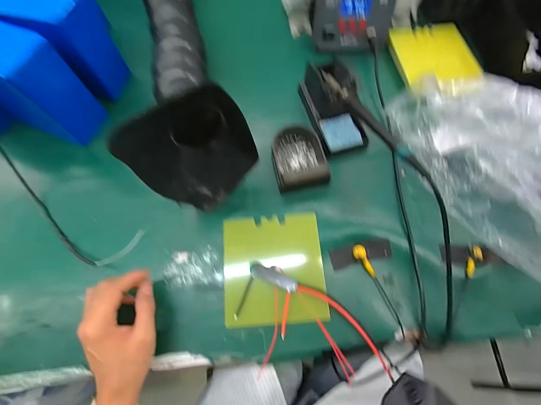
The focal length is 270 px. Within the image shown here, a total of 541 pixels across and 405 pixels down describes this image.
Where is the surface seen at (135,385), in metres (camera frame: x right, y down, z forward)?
(-0.144, 0.196, 0.286)

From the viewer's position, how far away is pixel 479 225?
14.61 inches

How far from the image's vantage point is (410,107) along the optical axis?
0.403m

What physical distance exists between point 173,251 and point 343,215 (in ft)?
0.813

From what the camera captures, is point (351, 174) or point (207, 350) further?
point (351, 174)

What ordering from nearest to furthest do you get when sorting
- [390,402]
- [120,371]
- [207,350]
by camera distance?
1. [390,402]
2. [120,371]
3. [207,350]

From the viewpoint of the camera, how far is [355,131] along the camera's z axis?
427 mm

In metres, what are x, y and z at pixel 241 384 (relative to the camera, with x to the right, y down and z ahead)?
(-0.044, 0.274, 0.401)

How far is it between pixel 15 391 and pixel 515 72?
2.800ft

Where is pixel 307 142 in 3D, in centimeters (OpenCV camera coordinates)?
(6.0, -9.8, 43.2)

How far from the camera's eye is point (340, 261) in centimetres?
36.8

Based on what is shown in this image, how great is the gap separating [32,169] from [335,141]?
0.520 m

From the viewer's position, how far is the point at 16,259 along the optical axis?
14.67 inches

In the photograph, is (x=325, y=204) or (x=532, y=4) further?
(x=532, y=4)

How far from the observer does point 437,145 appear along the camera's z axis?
40.2 cm

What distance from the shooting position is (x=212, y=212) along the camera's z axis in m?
0.391

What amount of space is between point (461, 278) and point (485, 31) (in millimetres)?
490

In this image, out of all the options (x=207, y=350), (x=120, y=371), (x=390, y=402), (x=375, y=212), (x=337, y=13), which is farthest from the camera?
(x=337, y=13)

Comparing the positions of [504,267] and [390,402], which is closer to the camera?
[390,402]

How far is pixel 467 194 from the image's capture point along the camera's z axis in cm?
37.5

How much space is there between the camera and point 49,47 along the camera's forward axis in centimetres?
34.2

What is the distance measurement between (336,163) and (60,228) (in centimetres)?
42.1

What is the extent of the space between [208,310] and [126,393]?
4.49 inches
